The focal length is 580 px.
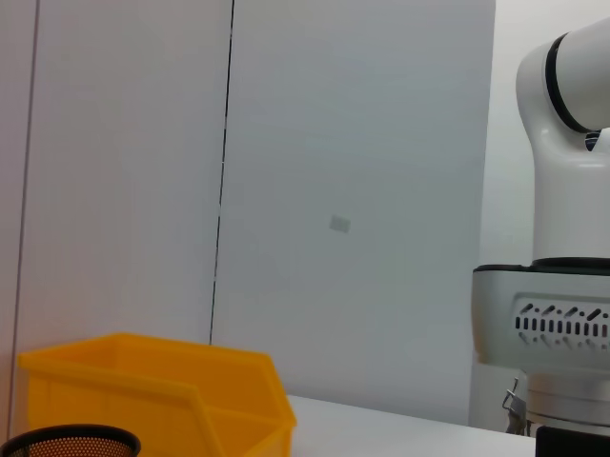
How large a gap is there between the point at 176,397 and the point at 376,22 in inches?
25.30

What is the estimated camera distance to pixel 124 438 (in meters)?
0.389

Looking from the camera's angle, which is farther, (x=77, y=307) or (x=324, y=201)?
(x=324, y=201)

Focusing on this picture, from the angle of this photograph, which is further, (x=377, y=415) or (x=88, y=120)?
(x=377, y=415)

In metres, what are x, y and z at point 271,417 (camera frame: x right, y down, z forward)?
(-0.027, 0.181, 0.565)

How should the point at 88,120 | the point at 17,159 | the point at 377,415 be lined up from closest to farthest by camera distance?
the point at 17,159 < the point at 88,120 < the point at 377,415

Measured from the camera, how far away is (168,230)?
78.6cm

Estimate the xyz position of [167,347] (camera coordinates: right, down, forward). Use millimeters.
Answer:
(-138, 123, 614)

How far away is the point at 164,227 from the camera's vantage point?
30.51 inches

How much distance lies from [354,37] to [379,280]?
1.207ft

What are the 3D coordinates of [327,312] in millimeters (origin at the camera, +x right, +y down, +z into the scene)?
(44, 125, 884)

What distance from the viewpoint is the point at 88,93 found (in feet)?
2.030

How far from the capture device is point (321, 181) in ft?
2.920

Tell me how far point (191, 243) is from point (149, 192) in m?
0.136

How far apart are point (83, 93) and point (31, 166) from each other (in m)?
0.105

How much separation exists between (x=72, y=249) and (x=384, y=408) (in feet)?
1.636

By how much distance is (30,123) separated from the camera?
54.6 cm

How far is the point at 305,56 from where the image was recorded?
0.896 m

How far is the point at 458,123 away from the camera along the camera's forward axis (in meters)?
0.842

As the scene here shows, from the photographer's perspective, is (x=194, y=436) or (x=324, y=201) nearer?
(x=194, y=436)

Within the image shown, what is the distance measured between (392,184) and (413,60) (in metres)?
0.184

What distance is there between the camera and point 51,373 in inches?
19.79

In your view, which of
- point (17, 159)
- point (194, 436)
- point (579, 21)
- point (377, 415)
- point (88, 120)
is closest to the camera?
point (194, 436)
